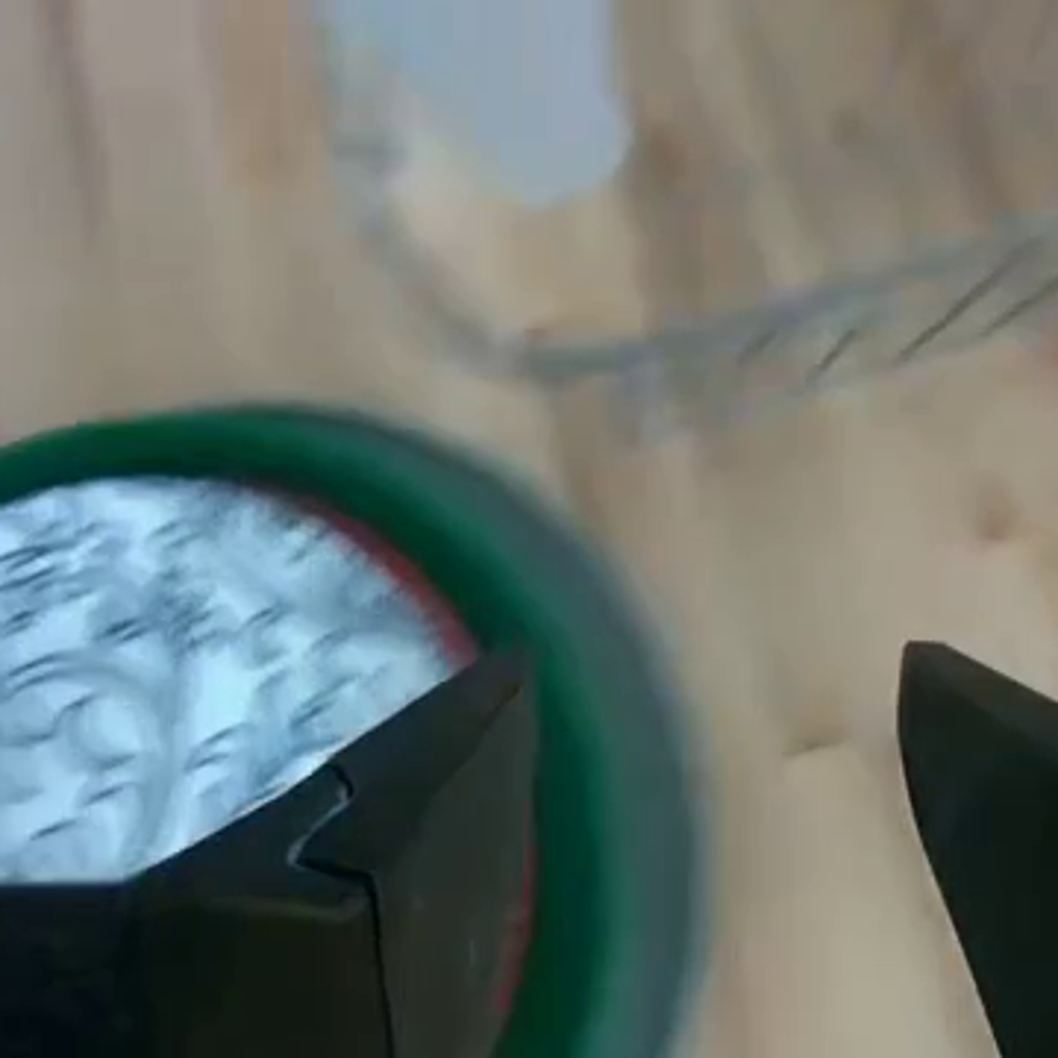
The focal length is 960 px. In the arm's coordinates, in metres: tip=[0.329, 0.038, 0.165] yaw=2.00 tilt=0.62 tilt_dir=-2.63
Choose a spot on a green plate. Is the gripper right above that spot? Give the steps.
Green plate: at (524, 577)
Spot straight below the gripper: (732, 740)
Gap right in the image ≈ -0.056 m
Gap up in the image ≈ 0.041 m
Image right, in the arm's axes = (cos(yaw), sin(yaw)) = (cos(2.00), sin(2.00)) = (-0.416, 0.909)
Image up, in the arm's axes = (-sin(yaw), cos(yaw)) = (-0.909, -0.416)
Move = gap right * image right + gap up * image up = -0.056 * (-0.416, 0.909) + 0.041 * (-0.909, -0.416) = (-0.014, -0.068) m
New position = tip + move = (0.329, 0.038) + (-0.014, -0.068) = (0.315, -0.030) m
Distance to move = sqrt((-0.014)^2 + (-0.068)^2) = 0.069 m
Lined up (within 0.02 m)? 0.069 >= 0.02, so no
